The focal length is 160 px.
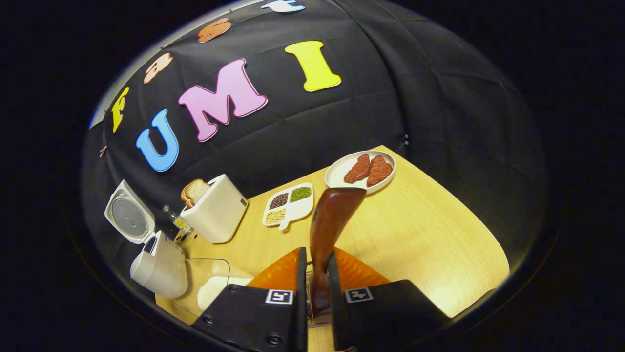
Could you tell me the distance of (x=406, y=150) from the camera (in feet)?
2.331

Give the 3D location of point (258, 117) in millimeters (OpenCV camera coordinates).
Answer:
(-213, -274, 537)

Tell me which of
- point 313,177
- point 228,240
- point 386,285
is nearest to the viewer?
point 386,285

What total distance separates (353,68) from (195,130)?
2.443 ft

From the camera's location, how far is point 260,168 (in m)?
0.642

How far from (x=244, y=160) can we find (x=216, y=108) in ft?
0.961

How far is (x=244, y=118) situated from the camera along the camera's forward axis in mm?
527

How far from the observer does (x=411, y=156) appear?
2.337ft

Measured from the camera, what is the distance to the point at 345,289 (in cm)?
6.9

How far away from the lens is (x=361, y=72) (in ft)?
1.610

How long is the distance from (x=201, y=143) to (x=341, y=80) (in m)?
0.668

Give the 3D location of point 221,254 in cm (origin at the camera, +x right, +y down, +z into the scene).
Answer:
(-27.1, 25.3, 34.8)

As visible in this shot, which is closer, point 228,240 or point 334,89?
point 228,240

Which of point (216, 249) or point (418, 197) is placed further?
point (216, 249)

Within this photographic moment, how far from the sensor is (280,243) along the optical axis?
1.050ft

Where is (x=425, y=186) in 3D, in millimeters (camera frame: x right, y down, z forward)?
(241, 17, 271)

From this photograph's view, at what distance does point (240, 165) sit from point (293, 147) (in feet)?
0.811

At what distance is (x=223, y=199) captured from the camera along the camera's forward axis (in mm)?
435

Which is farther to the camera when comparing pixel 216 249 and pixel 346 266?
pixel 216 249

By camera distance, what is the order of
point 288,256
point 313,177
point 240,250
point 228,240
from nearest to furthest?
point 288,256 < point 240,250 < point 228,240 < point 313,177

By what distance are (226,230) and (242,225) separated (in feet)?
0.208

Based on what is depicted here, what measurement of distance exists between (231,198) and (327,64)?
0.686 meters

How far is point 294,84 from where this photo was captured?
1.615 feet
